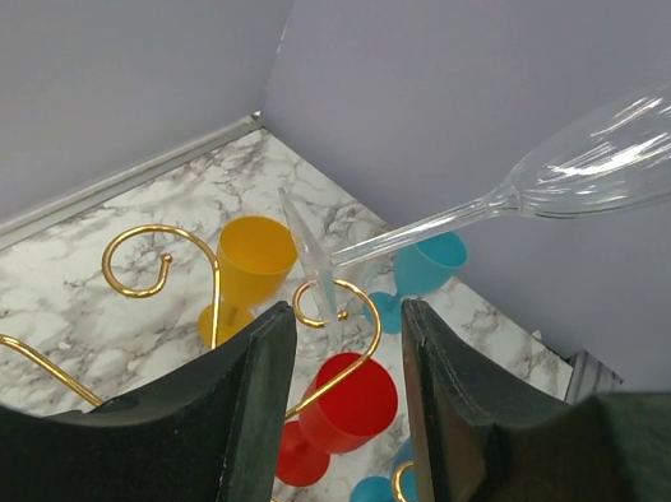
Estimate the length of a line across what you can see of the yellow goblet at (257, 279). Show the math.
True size ≈ 6.6 cm
Edge pixels: (221, 279), (283, 279)
Size in the image = 283 - 221 = 62 px
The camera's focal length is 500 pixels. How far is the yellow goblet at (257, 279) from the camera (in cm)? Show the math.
Distance from the camera = focal length × true size / size in the image = 500 × 6.6 / 62 = 53.2 cm
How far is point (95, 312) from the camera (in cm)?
57.6
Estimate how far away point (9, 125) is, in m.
0.533
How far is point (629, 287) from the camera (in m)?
0.784
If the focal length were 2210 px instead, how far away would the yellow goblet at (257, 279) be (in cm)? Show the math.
Distance from the camera = focal length × true size / size in the image = 2210 × 6.6 / 62 = 235.3 cm
